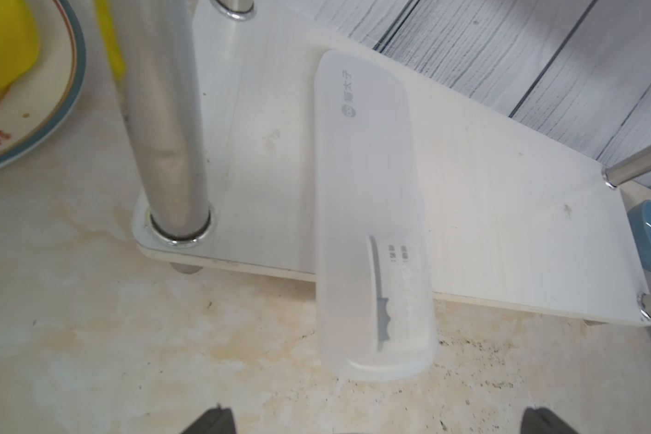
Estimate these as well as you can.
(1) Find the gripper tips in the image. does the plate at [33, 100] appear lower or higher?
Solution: higher
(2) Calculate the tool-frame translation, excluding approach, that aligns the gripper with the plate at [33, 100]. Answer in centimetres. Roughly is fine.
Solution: left by 20; up by 7
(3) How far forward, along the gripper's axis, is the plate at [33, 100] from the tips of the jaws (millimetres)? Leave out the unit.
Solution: 142
